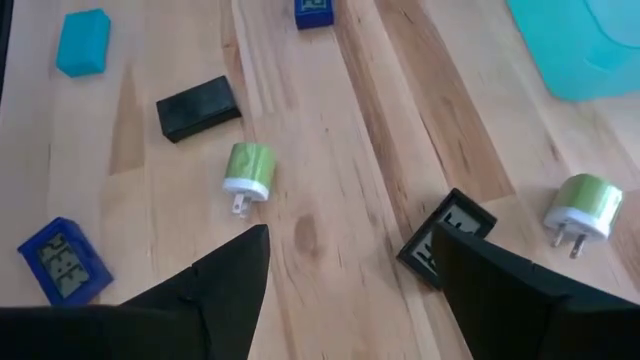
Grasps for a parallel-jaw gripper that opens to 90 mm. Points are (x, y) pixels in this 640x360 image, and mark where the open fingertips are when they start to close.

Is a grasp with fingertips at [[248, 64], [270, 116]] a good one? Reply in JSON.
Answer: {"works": false, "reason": "misses"}

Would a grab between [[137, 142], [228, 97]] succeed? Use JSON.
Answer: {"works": false, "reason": "finger_hits_object"}

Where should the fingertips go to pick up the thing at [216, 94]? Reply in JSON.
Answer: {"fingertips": [[199, 150], [203, 77]]}

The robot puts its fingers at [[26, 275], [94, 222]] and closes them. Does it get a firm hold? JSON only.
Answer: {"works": true}

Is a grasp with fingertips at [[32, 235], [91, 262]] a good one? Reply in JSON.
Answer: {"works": false, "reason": "finger_hits_object"}

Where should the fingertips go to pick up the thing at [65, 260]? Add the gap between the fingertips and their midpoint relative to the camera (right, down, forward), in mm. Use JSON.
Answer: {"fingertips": [[37, 294], [104, 237]], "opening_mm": 58, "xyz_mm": [-188, 63, 237]}

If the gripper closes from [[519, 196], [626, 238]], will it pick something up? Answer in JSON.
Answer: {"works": true}

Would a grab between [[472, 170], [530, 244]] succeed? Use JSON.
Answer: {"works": false, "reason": "misses"}

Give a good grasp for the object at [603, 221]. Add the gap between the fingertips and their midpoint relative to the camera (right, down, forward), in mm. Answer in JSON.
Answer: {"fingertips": [[531, 199], [607, 241]], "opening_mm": 51, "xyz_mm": [163, 27, 216]}

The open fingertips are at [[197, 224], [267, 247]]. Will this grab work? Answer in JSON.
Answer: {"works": false, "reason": "misses"}

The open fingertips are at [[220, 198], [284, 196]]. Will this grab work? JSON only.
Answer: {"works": true}

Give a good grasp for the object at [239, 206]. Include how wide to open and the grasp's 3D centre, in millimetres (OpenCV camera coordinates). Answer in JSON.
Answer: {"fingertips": [[220, 181], [287, 187]], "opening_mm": 52, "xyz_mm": [-55, 3, 243]}

